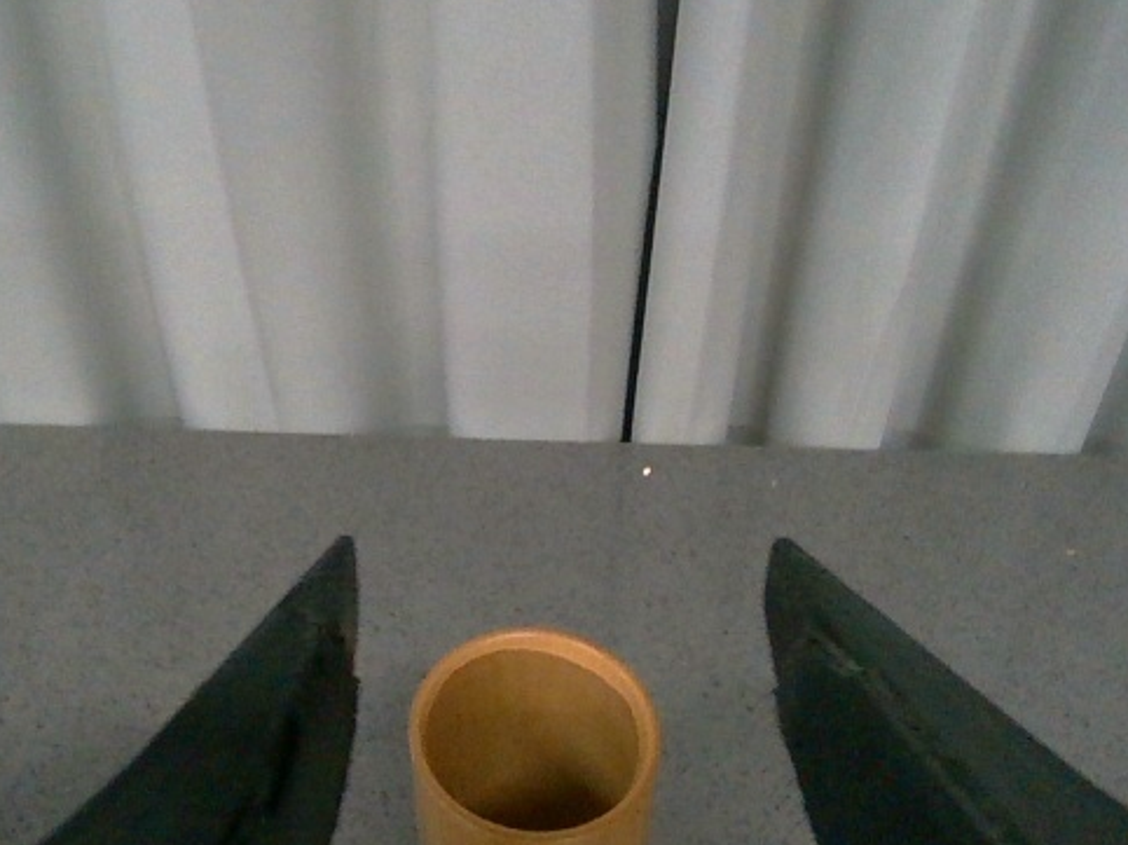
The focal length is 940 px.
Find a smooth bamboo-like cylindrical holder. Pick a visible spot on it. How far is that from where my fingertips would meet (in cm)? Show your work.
Where the fingertips would meet: at (540, 563), depth ≈ 10.0 cm
Smooth bamboo-like cylindrical holder: at (530, 726), depth ≈ 34.2 cm
Forward = object depth - fingertip depth = 34.2 - 10.0 = 24.2 cm
Right of the fingertips ≈ 1.5 cm
Down from the fingertips ≈ 11.5 cm
Straight-line distance = sqrt(forward^2 + right^2 + down^2) = sqrt(24.2^2 + 1.5^2 + 11.5^2) = 26.8 cm
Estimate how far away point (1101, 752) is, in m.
0.43
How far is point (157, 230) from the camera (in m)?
0.60
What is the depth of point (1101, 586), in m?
0.52
